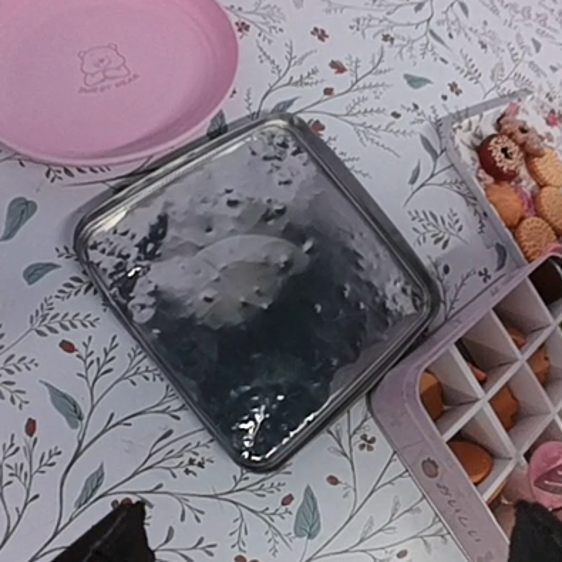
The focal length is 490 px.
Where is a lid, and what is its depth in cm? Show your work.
Position in the image: (271, 288)
Edge pixels: (169, 164), (356, 397)
Size in the image = sqrt((356 - 169)^2 + (397 - 164)^2) = 299 px
Physical size: about 19.2 cm
Distance = focal length * physical size / size in the image = 490 * 19.2 / 299 = 31.5 cm
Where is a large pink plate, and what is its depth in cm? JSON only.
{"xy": [100, 63], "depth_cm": 29.6}
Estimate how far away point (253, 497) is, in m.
0.260
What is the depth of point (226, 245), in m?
0.297
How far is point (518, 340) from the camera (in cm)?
32.3
